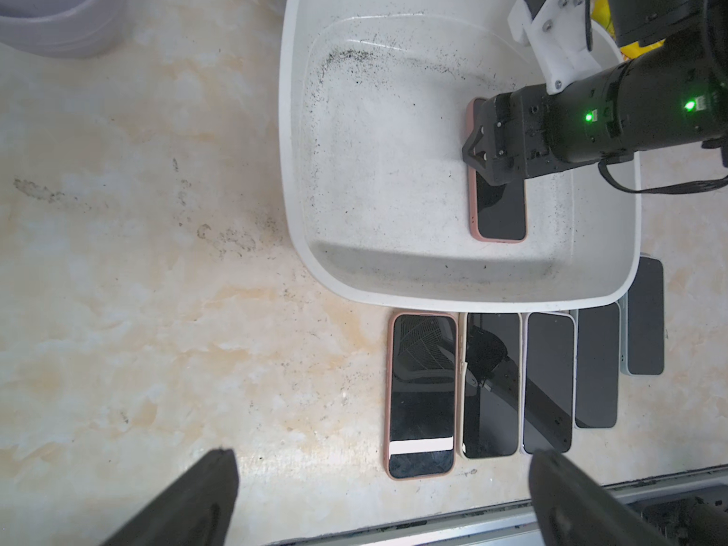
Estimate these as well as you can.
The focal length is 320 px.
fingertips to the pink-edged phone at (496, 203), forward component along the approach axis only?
~28.0 centimetres
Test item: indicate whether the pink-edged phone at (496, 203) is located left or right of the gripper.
Right
